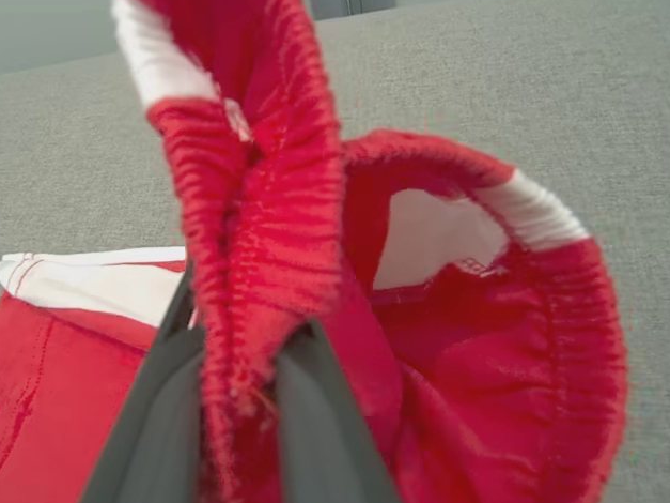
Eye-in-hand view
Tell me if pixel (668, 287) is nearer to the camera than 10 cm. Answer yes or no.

No.

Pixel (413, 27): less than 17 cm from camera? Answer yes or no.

No.

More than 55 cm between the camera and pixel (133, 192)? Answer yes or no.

No.

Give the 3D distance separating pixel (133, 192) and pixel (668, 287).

~24.9 cm.

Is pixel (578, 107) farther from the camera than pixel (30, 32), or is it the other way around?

Pixel (30, 32).

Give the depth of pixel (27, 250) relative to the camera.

~27.4 cm.

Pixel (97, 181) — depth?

~29.6 cm.

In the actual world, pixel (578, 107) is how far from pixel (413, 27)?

~11.6 cm.

